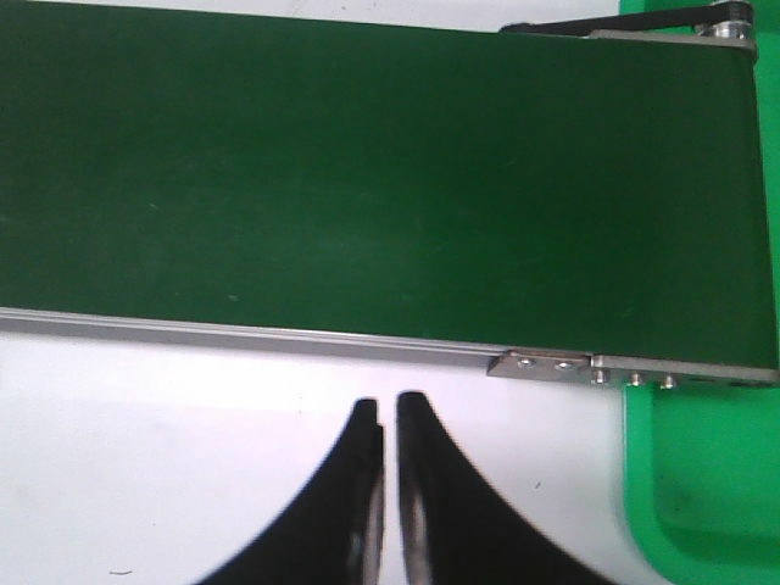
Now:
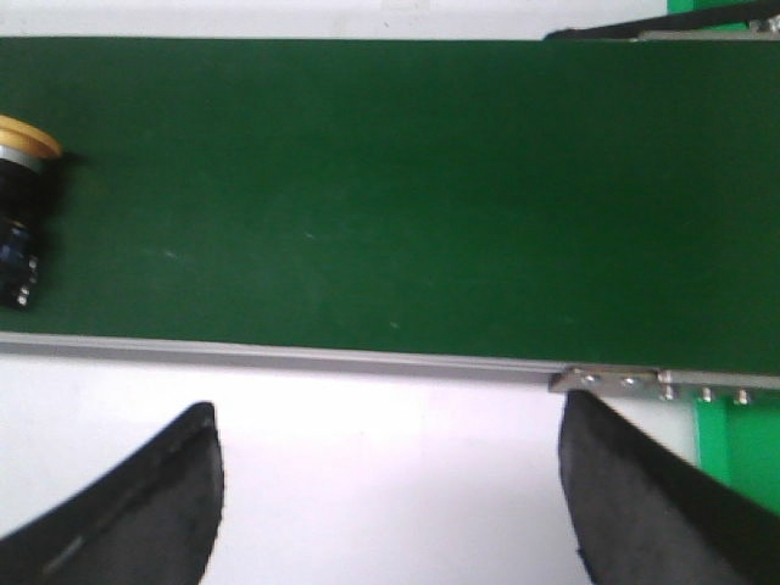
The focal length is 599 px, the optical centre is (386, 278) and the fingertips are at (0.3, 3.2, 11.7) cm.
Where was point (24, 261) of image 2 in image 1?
out of view
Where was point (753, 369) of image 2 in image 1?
[686, 357]
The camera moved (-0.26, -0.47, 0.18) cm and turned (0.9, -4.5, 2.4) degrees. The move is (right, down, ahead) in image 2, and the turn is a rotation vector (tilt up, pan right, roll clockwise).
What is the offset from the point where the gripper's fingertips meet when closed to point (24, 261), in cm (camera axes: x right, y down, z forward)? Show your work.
Same point in image 1: out of view, so can't triangulate
Estimated depth ≈ 26.7 cm
Right of the camera ≈ -15.9 cm
Down from the camera ≈ -0.8 cm
From the fingertips = (right, down, depth) − fingertips = (-15.9, -0.8, 26.7) − (0.3, 3.2, 11.7) = (-16.2, -4.0, 15.0) cm
Between the fingers? no
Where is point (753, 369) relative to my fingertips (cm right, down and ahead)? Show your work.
Same point in image 1: (686, 357)
Lens distortion: small
With the camera's turn undone = (686, 357) rotated by (-0.9, 4.5, -2.4) degrees = (752, 356)
Parallax in y = 356 − 369 = -13 px
Pixels from centre = 356 − 278 = 78 px
Depth = (focal length × move down − pixels from centre × move ahead) / parallax = (599 × (-0.47) − 78 × 0.18) / (-13) = (-281.53 − 14.04) / (-13) = -295.57 / (-13) = 22.7 cm
Right of the camera ≈ 13.7 cm
Down from the camera ≈ 3.4 cm
From the fingertips = (right, down, depth) − fingertips = (13.7, 3.4, 22.7) − (0.3, 3.2, 11.7) = (13.4, 0.2, 11.0) cm
Between the fingers? no
